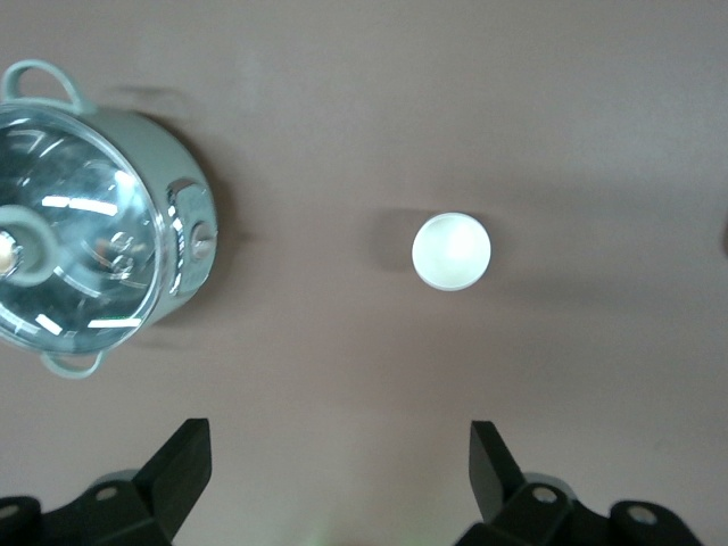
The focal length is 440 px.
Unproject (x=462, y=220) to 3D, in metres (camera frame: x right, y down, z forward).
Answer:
(0.096, -0.058, 0.446)

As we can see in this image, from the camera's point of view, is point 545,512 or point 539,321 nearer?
point 545,512

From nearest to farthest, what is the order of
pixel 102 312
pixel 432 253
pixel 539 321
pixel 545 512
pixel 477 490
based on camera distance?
pixel 545 512, pixel 477 490, pixel 432 253, pixel 102 312, pixel 539 321

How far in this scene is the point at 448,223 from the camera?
0.450 m

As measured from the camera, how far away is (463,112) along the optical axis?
0.479 metres

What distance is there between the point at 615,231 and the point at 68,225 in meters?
0.620

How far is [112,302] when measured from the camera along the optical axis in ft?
1.649

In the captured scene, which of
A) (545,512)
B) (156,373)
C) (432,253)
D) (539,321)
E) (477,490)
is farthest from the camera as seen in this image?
(156,373)

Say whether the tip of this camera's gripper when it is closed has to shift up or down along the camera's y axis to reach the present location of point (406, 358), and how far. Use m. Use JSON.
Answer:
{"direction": "down", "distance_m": 0.042}

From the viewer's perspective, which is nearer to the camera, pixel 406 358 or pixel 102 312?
pixel 102 312

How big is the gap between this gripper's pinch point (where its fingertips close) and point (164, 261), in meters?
0.322

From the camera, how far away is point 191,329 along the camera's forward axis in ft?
1.907

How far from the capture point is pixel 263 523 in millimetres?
665

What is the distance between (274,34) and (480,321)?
0.404 metres

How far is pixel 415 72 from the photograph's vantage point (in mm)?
472

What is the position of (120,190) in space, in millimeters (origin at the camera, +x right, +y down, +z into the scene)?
(-280, -99, 495)

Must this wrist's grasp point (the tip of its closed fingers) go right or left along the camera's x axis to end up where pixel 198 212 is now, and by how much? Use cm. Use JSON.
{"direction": "left", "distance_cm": 16.4}

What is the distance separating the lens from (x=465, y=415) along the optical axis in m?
0.584

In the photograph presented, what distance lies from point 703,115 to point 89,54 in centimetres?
67.4

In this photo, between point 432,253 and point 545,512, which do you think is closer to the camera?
point 545,512

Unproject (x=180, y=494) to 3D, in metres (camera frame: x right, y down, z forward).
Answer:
(-0.056, 0.064, 0.130)

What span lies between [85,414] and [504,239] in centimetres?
63.1

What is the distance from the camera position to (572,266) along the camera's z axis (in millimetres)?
517

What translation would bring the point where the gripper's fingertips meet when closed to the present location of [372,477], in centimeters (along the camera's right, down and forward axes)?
(1.7, 22.1, 46.0)

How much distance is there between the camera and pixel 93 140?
1.265 feet

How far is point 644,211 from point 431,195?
0.785 ft

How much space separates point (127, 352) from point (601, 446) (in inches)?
25.59
